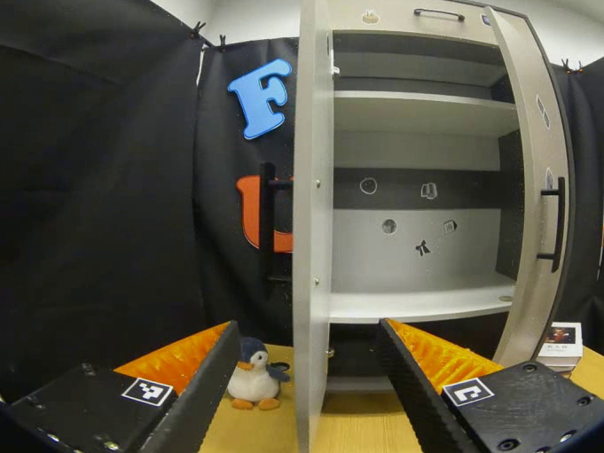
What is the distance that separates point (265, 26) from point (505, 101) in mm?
1301

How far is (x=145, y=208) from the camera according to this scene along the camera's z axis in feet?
2.619

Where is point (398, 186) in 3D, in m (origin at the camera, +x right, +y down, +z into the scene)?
(0.237, -0.108, 0.658)

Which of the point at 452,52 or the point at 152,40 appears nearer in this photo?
the point at 452,52

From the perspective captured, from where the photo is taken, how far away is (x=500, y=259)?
0.630 m

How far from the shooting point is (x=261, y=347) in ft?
2.069

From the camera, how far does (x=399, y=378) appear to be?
4.38 inches

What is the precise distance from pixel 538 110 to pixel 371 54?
0.377 m

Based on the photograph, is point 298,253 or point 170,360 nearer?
point 170,360

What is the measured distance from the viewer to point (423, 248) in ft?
2.204

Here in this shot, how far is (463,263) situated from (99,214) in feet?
3.279

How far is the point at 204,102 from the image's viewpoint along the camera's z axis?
968 millimetres

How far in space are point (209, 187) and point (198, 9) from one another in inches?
52.05

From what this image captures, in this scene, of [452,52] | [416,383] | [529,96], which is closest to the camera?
[416,383]

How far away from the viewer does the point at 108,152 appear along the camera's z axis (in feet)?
2.104

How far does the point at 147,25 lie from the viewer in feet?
1.975

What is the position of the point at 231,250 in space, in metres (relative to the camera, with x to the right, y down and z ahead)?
(-0.268, 0.106, 1.046)
